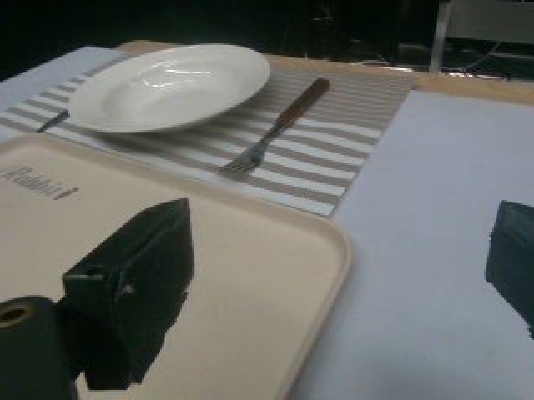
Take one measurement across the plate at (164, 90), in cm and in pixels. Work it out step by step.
Actual span ~ 20.5 cm
Edges: (69, 110), (268, 70)
Span in the image = sqrt((268 - 69)**2 + (110 - 70)**2) = 203 px
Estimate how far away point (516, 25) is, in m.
1.428
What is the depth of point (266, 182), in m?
0.303
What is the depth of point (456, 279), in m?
0.219
